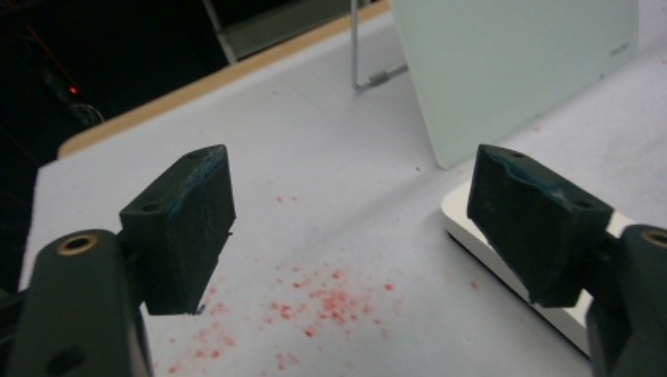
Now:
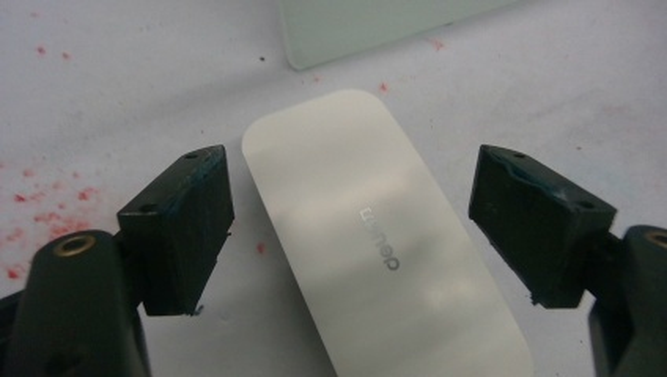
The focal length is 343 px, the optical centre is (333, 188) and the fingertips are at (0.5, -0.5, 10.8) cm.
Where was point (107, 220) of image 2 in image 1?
[357, 288]
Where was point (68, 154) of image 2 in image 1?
[316, 253]
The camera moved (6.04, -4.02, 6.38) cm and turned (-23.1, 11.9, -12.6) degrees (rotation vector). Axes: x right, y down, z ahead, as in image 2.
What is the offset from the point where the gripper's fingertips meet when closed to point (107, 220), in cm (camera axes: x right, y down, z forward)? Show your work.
Same point in image 1: (357, 288)
Lens distortion: small
Without the rotation = (357, 288) rotated by (23.1, -11.9, 12.6) degrees = (279, 143)
Parallax in x = 279 - 107 = 172 px
Pixels from centre = 279 - 333 = -54 px
Depth = (focal length * move right - pixels from centre * move ahead) / parallax = (343 * 6.04 - (-54) * 6.38) / 172 = (2071.72 - (-344.52)) / 172 = 2416.24 / 172 = 14.0 cm
Right of the camera = (x - centre x) * depth / focal length = (107 - 333) * 14.0 / 343 = -9.2 cm
Down from the camera = (y - centre y) * depth / focal length = (220 - 188) * 14.0 / 343 = 1.3 cm
Offset = (right, down, depth) - fingertips = (-9.2, 1.3, 14.0) - (0.5, -0.5, 10.8) = (-9.7, 1.8, 3.2) cm
Between the fingers? no
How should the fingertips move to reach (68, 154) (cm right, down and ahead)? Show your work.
Same point in image 1: (316, 253)
Lens distortion: small
Without the rotation = (316, 253) rotated by (23.1, -11.9, 12.6) degrees = (243, 99)
Parallax in x = 243 - 68 = 175 px
Pixels from centre = 243 - 333 = -90 px
Depth = (focal length * move right - pixels from centre * move ahead) / parallax = (343 * 6.04 - (-90) * 6.38) / 175 = (2071.72 - (-574.2)) / 175 = 2645.92 / 175 = 15.1 cm
Right of the camera = (x - centre x) * depth / focal length = (68 - 333) * 15.1 / 343 = -11.7 cm
Down from the camera = (y - centre y) * depth / focal length = (154 - 188) * 15.1 / 343 = -1.5 cm
Offset = (right, down, depth) - fingertips = (-11.7, -1.5, 15.1) - (0.5, -0.5, 10.8) = (-12.2, -1.0, 4.3) cm
Between the fingers? no
